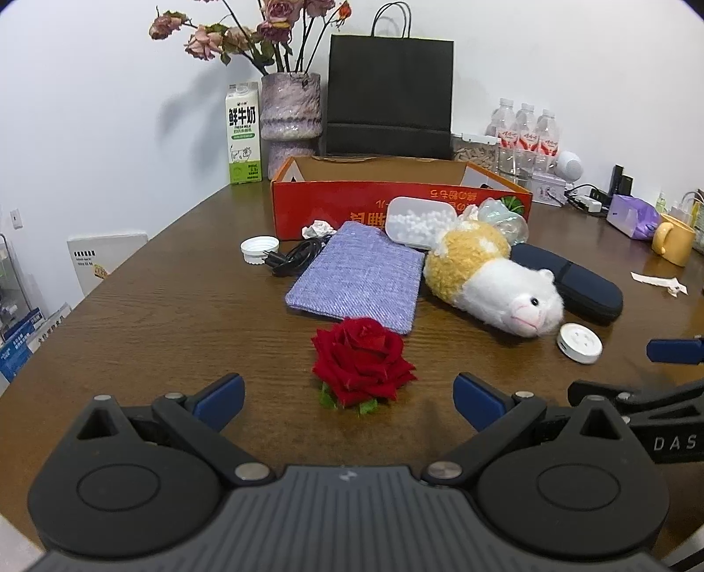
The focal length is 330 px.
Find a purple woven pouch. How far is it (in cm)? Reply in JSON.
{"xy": [359, 274], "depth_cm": 26.7}
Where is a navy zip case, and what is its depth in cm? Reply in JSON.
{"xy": [572, 281], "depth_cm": 26.2}
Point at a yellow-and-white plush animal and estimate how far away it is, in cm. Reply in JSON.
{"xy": [492, 276], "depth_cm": 22.6}
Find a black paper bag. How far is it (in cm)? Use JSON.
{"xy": [390, 94], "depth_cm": 57.0}
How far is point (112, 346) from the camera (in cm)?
21.2
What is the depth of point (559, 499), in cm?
4.2
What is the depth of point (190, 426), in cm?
7.4
